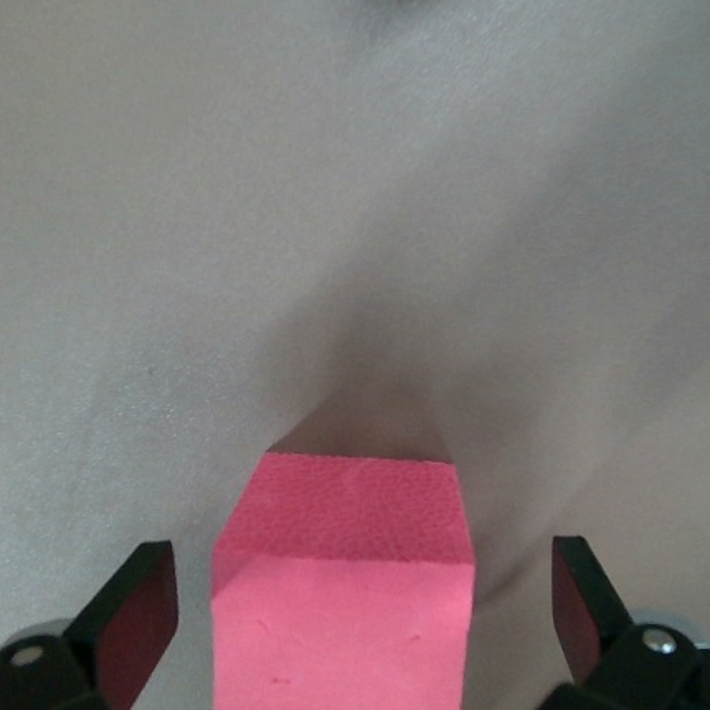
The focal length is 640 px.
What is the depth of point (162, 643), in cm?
14.0
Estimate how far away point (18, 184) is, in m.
0.18
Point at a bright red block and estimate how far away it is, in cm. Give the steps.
Location: (340, 580)
Edges: (212, 581), (473, 581)
Span in the image = 473 − 212 = 261 px
Real span ≈ 5.7 cm
Distance from the camera = focal length × real span ÷ span in the image = 640 × 5.7 ÷ 261 = 14.0 cm
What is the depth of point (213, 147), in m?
0.18
